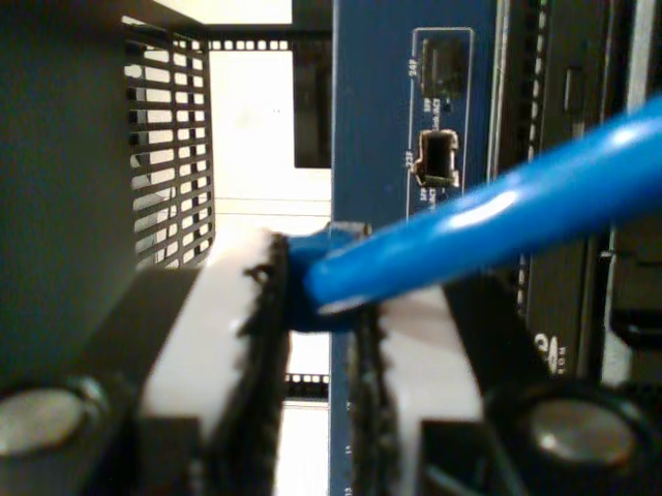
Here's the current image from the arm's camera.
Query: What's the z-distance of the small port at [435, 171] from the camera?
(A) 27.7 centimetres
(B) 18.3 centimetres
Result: (B)
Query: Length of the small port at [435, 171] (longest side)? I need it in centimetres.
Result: 1.6 centimetres.
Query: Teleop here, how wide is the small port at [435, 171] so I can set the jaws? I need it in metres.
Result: 0.011 metres.
